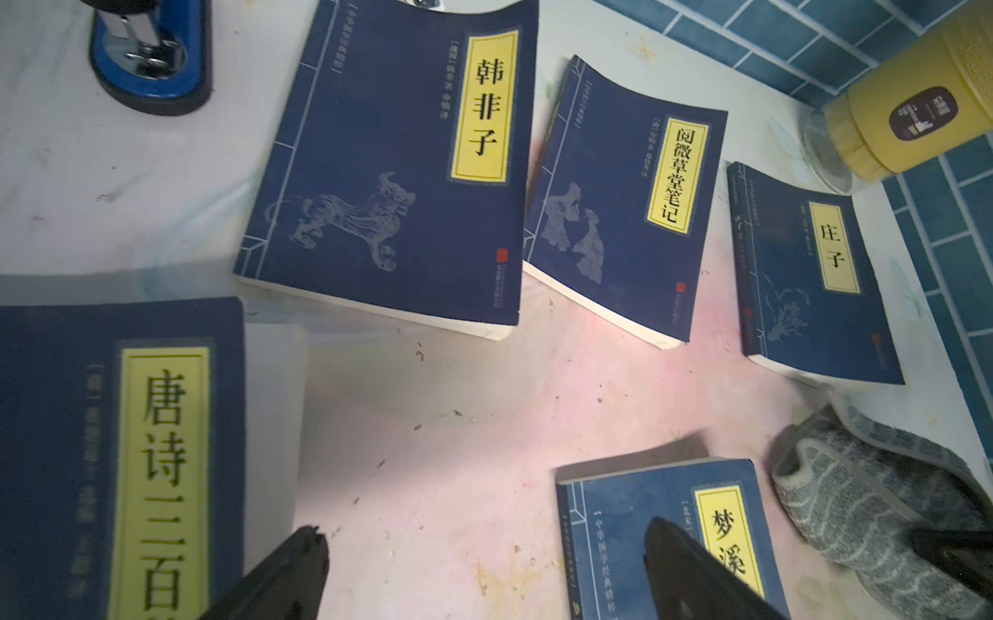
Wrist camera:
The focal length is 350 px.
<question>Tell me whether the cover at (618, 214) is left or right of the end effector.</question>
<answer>right</answer>
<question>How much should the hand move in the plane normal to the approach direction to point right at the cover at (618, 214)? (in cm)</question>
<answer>right by 9.2 centimeters, up by 4.7 centimeters</answer>
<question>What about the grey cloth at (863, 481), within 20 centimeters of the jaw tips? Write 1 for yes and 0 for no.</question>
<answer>0</answer>
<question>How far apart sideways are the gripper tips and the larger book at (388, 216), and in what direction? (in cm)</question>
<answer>left by 4.9 centimeters</answer>
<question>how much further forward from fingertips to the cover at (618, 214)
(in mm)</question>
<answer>186 millimeters</answer>
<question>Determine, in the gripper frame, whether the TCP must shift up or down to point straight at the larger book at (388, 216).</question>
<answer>up</answer>
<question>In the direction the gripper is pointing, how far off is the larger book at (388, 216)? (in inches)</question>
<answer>4.7 inches</answer>
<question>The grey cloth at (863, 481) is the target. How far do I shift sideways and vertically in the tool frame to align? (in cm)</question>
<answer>right by 27.2 centimeters, down by 11.3 centimeters</answer>
